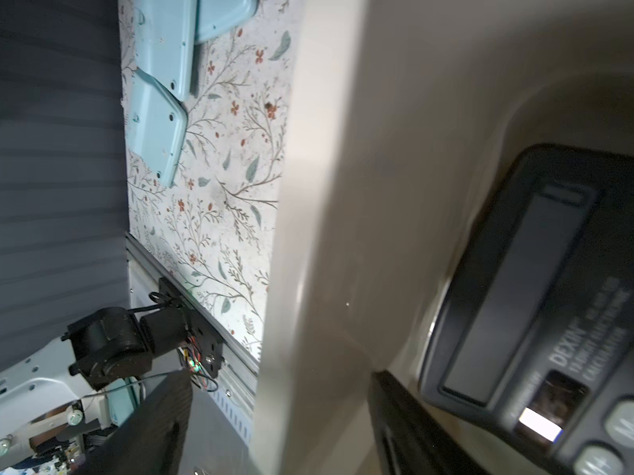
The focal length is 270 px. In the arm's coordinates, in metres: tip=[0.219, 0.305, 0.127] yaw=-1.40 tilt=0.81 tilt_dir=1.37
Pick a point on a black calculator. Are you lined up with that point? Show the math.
Black calculator: at (551, 308)
Where the gripper would land if lowered vertically: (283, 384)
Gap right in the image: about 0.064 m
Gap up in the image: about 0.022 m
Image right, in the arm's axes = (cos(yaw), sin(yaw)) = (cos(-1.40), sin(-1.40)) = (0.170, -0.985)
Image up, in the arm's axes = (-sin(yaw), cos(yaw)) = (0.985, 0.170)
Move = gap right * image right + gap up * image up = 0.064 * (0.170, -0.985) + 0.022 * (0.985, 0.170) = (0.033, -0.059) m
Goal = tip + move = (0.219, 0.305) + (0.033, -0.059) = (0.252, 0.246) m
Distance to move = sqrt(0.033^2 + (-0.059)^2) = 0.068 m
Lined up (within 0.02 m)? 0.068 >= 0.02, so no
